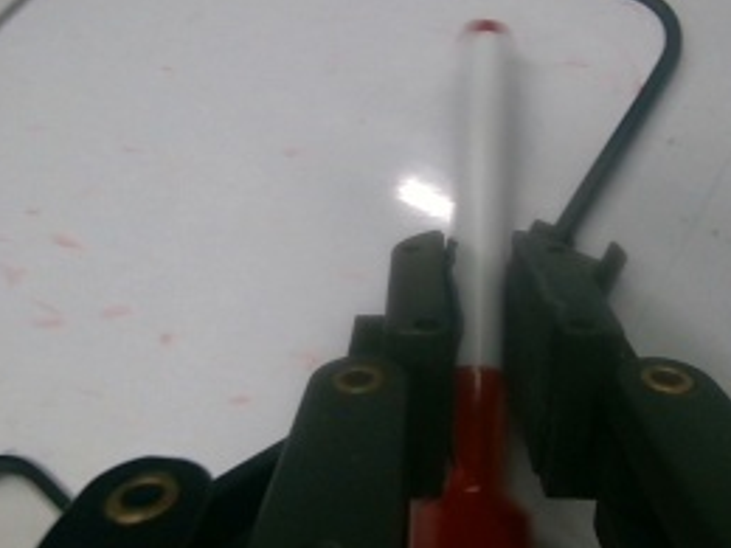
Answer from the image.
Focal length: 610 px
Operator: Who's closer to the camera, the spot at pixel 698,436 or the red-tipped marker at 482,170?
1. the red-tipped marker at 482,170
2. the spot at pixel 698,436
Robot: 2
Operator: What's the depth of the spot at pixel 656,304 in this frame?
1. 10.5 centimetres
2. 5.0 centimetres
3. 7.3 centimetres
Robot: 1
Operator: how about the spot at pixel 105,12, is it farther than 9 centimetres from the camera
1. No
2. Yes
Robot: 2
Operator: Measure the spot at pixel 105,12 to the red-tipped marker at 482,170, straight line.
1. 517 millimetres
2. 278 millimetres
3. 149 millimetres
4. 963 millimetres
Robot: 3
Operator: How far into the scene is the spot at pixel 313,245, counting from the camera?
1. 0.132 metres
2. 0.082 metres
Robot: 1
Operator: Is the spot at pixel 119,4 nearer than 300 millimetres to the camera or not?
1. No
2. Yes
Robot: 2
